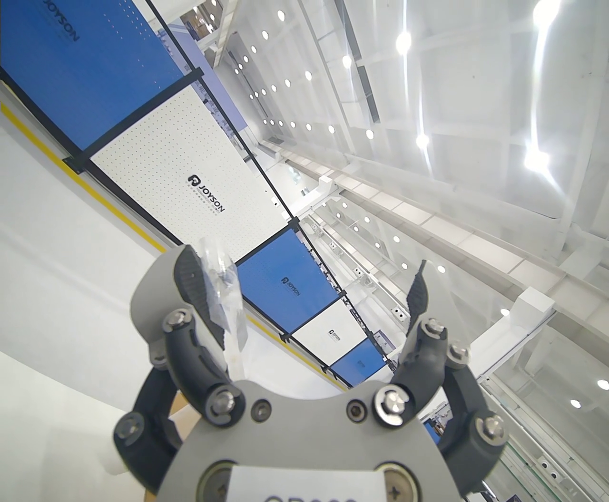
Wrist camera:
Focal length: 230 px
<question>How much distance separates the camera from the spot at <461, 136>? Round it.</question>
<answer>752 cm.</answer>
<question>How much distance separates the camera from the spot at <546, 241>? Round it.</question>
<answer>694 cm.</answer>
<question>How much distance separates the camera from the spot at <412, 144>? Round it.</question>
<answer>934 cm.</answer>
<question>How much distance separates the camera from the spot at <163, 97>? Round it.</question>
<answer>160 cm.</answer>
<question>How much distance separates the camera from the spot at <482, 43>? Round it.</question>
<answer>536 cm.</answer>
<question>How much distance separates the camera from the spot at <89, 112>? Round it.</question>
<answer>149 cm.</answer>
